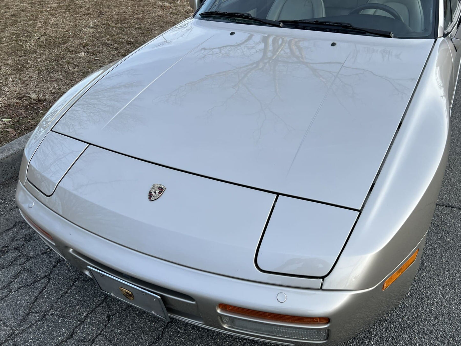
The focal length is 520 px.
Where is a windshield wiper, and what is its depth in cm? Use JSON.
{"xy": [336, 27], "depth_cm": 231.0}
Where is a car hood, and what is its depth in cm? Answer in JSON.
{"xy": [257, 107], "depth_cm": 190.6}
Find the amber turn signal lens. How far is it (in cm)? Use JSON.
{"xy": [273, 316], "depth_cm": 151.8}
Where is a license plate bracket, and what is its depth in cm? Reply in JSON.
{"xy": [130, 294], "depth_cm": 169.3}
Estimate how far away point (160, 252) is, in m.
1.598
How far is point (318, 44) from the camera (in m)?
2.225
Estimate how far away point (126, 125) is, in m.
1.933
